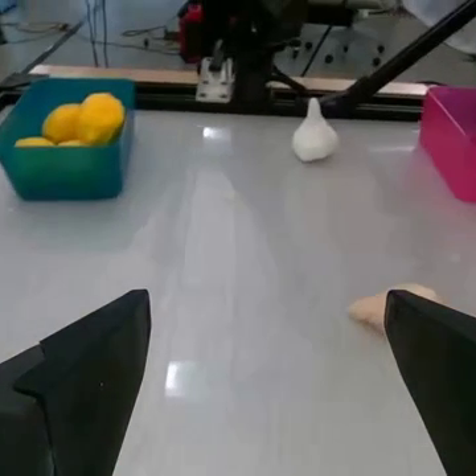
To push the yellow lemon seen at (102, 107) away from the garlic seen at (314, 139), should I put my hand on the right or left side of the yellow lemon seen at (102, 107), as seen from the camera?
right
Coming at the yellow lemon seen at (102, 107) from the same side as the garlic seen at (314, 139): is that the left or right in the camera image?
right
